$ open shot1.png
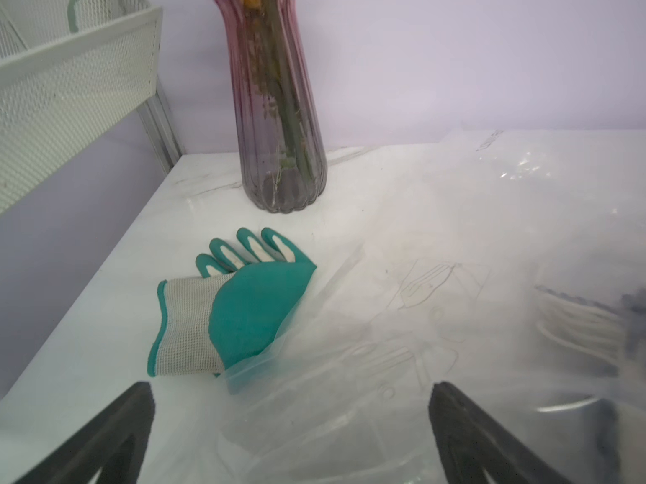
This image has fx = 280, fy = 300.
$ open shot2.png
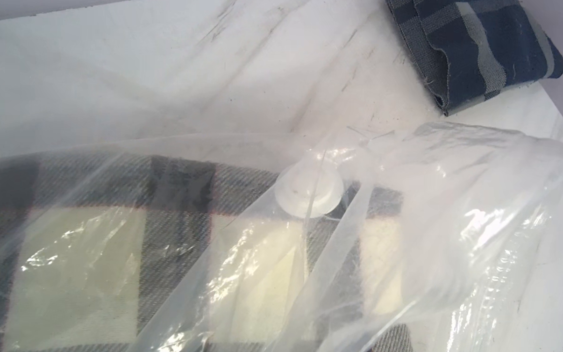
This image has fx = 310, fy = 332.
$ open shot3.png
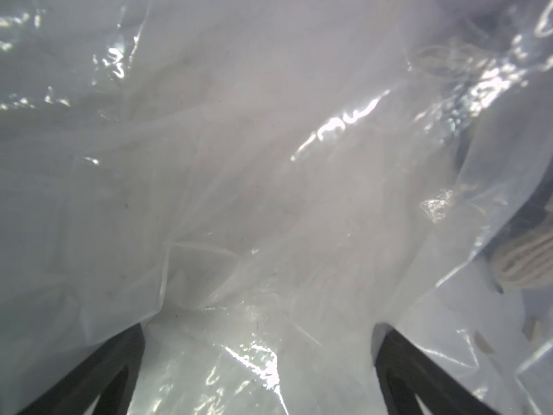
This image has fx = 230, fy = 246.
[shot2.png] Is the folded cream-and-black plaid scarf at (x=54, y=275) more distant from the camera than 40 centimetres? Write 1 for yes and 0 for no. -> 0
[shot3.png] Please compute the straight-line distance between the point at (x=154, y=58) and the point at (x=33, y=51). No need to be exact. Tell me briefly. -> About 4 centimetres apart.
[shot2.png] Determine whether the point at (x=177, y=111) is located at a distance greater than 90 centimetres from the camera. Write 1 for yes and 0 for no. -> 0
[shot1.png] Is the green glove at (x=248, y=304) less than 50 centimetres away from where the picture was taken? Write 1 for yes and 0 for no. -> 1
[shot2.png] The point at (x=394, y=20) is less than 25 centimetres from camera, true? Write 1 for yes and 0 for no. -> 0
